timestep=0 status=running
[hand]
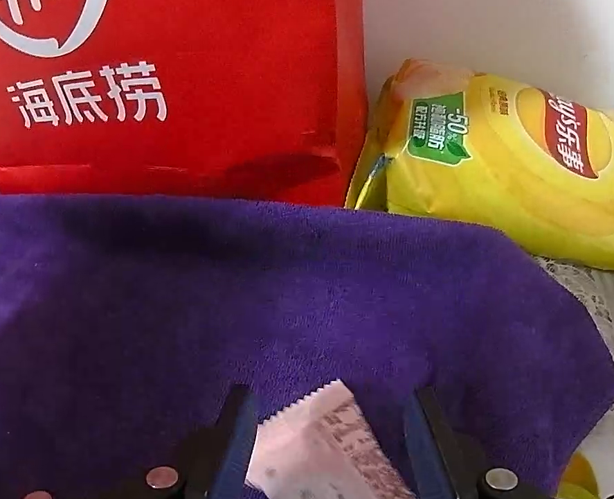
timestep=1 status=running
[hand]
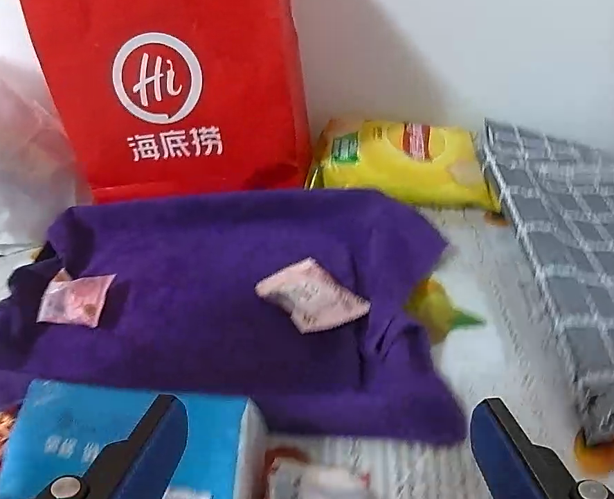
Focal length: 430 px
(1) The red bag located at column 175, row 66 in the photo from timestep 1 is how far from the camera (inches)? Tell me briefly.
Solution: 12.4 in.
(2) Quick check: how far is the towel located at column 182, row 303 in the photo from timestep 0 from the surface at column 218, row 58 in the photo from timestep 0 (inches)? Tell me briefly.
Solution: Around 4.2 in.
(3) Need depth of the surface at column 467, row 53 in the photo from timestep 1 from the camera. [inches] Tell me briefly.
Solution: Roughly 16.4 in.
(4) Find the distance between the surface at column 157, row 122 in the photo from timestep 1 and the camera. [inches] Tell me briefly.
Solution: I'd say 13.8 in.
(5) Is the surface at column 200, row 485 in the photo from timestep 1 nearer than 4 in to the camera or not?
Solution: Nope
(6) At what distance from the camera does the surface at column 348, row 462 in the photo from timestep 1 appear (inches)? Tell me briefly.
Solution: Looks like 9.2 in.
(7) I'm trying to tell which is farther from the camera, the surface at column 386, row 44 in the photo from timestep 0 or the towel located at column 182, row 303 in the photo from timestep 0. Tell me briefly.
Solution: That's the surface at column 386, row 44 in the photo from timestep 0.
